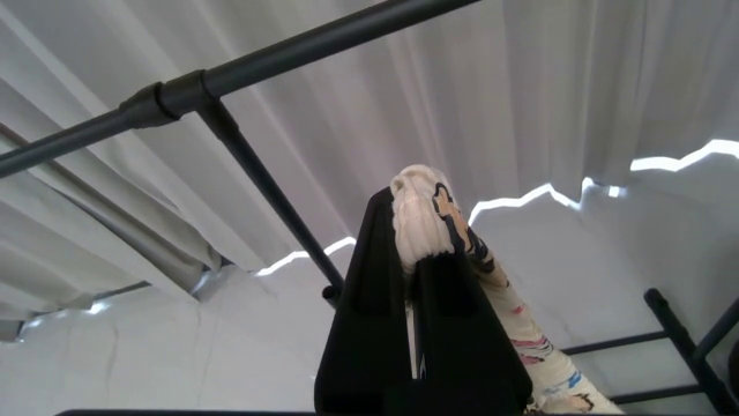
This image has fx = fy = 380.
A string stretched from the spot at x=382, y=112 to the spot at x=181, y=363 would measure 129.1 centimeters.
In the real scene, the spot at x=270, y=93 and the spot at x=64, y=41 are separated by 50.2 centimeters, point to point.
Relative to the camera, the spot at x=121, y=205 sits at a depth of 134.9 centimeters.
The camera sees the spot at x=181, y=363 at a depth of 152.8 centimeters.
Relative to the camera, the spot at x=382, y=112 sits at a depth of 114.2 centimeters.
